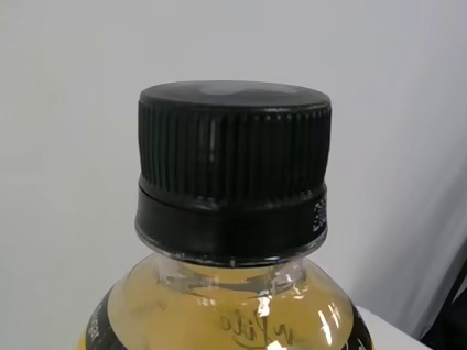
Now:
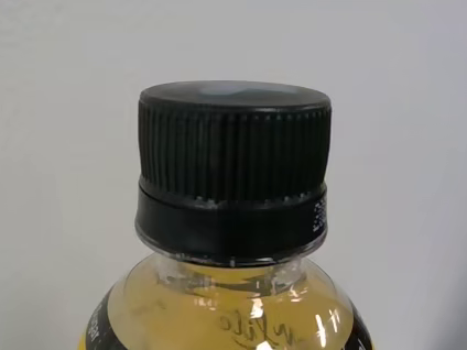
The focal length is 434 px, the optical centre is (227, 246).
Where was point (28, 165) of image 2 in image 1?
[120, 148]
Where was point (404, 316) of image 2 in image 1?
[328, 256]
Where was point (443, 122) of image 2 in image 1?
[357, 120]
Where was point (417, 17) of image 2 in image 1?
[339, 56]
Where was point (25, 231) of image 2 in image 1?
[115, 182]
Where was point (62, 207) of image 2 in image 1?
[132, 170]
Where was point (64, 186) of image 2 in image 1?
[135, 159]
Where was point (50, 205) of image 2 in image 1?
[127, 168]
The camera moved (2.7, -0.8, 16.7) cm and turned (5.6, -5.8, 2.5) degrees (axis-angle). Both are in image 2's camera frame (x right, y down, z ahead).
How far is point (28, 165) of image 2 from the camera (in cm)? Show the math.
Match in image 1: (120, 148)
Lens distortion: small
Without the rotation = (120, 148) rotated by (-5.6, 5.8, -2.5) degrees = (164, 197)
Disparity in x = 164 - 28 = 136 px
Pixels from centre = 164 - 227 = -63 px
Depth = (focal length * move right - pixels from centre * move ahead) / disparity = (434 * 2.7 - (-63) * 16.7) / 136 = (1171.8 - (-1052.1)) / 136 = 2223.9 / 136 = 16.4 cm
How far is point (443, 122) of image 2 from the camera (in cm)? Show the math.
Match in image 1: (357, 120)
Lens distortion: small
Without the rotation = (357, 120) rotated by (-5.6, 5.8, -2.5) degrees = (398, 155)
Disparity in x = 398 - 443 = -45 px
Pixels from centre = 398 - 227 = 171 px
Depth = (focal length * move right - pixels from centre * move ahead) / disparity = (434 * 2.7 - 171 * 16.7) / (-45) = (1171.8 - 2855.7) / (-45) = -1683.9 / (-45) = 37.4 cm
